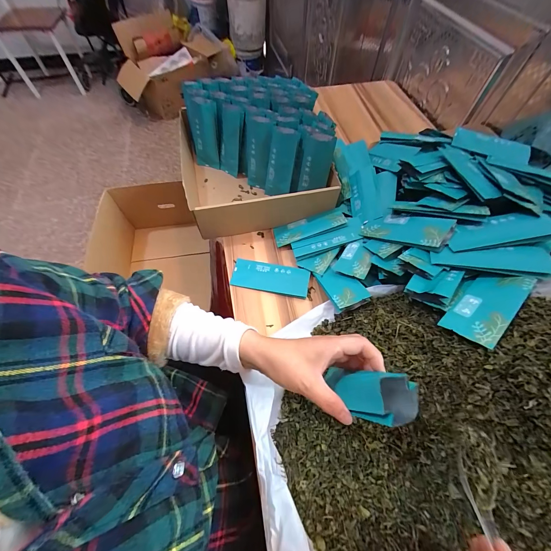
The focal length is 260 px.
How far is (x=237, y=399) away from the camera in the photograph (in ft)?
1.689

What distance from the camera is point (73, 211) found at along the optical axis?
1.434 metres

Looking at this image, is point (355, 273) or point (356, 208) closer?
point (355, 273)

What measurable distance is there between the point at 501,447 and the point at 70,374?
386 mm

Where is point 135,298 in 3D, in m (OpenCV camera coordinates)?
(-0.167, 0.027, 0.310)

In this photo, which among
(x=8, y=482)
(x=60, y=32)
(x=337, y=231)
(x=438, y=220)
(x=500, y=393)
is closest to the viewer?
(x=8, y=482)

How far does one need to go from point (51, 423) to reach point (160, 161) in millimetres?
1768

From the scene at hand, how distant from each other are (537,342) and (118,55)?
7.781 ft

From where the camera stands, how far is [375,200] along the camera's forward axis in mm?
486

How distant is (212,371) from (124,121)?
1855mm

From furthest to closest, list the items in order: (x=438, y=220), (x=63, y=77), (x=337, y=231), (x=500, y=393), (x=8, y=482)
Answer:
(x=63, y=77) → (x=337, y=231) → (x=438, y=220) → (x=500, y=393) → (x=8, y=482)

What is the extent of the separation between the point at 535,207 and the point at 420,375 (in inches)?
11.55

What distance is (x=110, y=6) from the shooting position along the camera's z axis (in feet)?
4.699

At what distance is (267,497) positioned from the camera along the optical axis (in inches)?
11.04

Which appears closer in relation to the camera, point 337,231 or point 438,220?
point 438,220

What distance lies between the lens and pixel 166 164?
1609mm

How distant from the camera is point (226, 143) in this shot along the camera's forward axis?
1.793ft

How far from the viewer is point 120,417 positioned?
7.37 inches

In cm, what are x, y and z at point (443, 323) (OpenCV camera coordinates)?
(20.2, 5.7, 31.2)

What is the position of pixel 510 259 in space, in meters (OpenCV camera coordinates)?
(0.319, -0.022, 0.354)

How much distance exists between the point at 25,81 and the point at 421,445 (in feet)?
9.215

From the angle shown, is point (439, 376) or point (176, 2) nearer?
point (439, 376)

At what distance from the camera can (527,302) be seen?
31.9 centimetres
